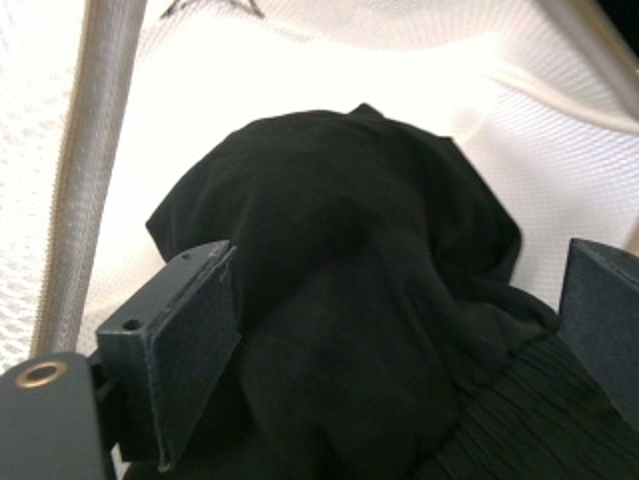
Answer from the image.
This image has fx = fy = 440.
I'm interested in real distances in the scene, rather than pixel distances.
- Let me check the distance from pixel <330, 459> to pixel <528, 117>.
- About 26.0 cm
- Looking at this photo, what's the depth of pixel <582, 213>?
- About 23.2 cm
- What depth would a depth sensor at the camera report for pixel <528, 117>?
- About 28.6 cm
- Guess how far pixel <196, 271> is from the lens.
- About 8.6 cm
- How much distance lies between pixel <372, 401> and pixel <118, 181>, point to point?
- About 29.5 cm
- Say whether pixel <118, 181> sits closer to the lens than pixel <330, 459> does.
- No
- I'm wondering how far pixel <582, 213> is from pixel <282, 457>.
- About 20.6 cm
